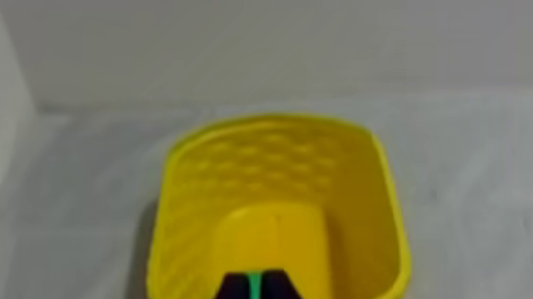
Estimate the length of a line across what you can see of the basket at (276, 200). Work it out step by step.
Physical size ≈ 19.9 cm
Edges: (157, 215), (406, 239)
Size in pixels = √((406 − 157)² + (239 − 215)²) = 250 px
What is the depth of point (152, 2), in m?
0.62
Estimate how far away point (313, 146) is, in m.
0.51
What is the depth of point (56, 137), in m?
0.70
